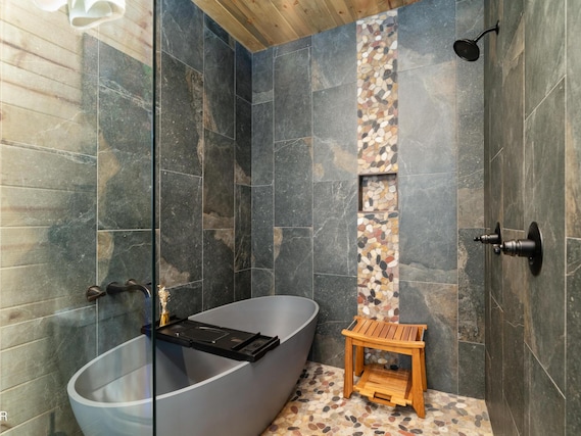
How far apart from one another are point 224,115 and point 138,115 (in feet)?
5.02

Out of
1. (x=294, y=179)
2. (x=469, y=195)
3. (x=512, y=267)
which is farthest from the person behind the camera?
(x=294, y=179)

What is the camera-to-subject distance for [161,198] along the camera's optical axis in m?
1.81

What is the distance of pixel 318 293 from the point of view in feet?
7.60

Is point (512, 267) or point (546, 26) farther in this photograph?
point (512, 267)

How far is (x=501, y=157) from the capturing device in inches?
50.8

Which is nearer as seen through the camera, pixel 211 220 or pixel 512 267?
pixel 512 267

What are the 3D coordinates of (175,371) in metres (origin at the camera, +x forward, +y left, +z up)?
(1.66, 0.66, -0.87)

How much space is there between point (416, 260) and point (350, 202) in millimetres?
613

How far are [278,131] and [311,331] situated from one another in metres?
1.62

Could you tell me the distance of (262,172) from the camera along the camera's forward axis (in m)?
2.55

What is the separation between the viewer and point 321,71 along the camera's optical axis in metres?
2.33

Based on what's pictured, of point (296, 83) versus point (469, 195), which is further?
point (296, 83)

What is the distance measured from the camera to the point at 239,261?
2.44 meters

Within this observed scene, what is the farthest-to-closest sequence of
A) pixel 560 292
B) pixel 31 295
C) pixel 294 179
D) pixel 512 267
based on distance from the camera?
pixel 294 179
pixel 512 267
pixel 31 295
pixel 560 292

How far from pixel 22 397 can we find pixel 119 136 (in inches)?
30.0

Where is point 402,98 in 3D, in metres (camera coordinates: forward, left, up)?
(2.05, -0.79, 0.84)

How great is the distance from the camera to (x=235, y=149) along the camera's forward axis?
243 centimetres

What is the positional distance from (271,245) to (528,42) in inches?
78.6

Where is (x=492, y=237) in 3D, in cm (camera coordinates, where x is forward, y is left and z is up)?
(129, -89, -9)

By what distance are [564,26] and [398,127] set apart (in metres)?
1.45

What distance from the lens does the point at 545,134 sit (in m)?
0.76

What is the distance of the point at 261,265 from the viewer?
2.54 meters
